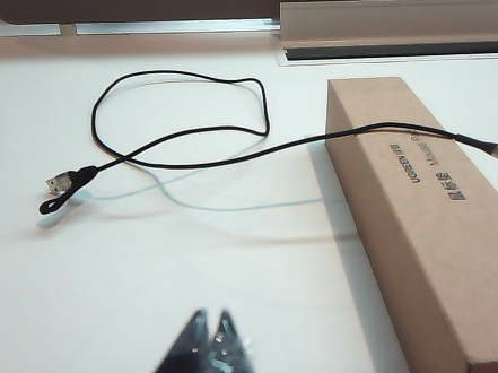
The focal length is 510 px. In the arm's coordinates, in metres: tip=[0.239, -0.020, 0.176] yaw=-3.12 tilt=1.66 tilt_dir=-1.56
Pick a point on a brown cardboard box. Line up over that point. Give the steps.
Brown cardboard box: pixel (446, 231)
Going straight down, the gripper lands: below the picture
Gap right in the picture ≈ 0.101 m
Gap up in the picture ≈ 0.150 m
Picture right, in the arm's axes = (cos(yaw), sin(yaw)) = (cos(-3.12), sin(-3.12)) = (-1.000, -0.022)
Picture up, in the arm's axes = (-sin(yaw), cos(yaw)) = (0.022, -1.000)
Move = gap right × picture right + gap up × picture up = 0.101 × (-1.000, -0.022) + 0.150 × (0.022, -1.000) = (-0.098, -0.152) m
New position = tip + move = (0.239, -0.020) + (-0.098, -0.152) = (0.141, -0.172) m
Length of the move = √((-0.098)² + (-0.152)²) = 0.181 m
Lined up to begin with (within 0.02 m)? 0.181 ≥ 0.02, so no
